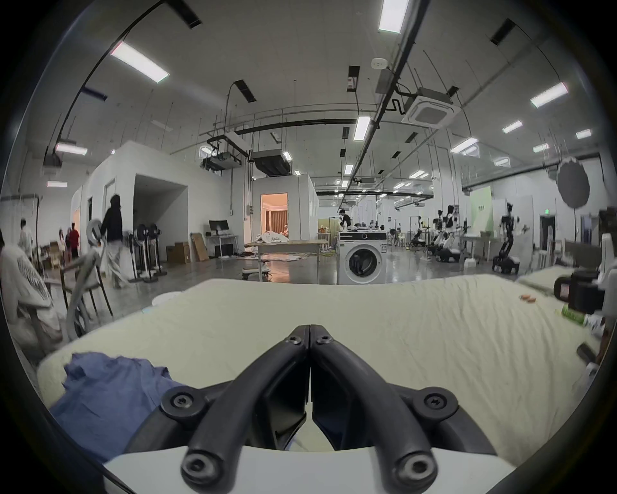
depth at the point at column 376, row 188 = 8.1 m
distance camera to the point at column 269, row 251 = 2.2 m
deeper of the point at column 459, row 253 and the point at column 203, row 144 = the point at column 203, row 144
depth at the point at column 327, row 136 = 7.4 m
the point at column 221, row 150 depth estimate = 5.6 m
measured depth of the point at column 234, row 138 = 4.0 m
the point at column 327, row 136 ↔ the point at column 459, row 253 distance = 7.1 m
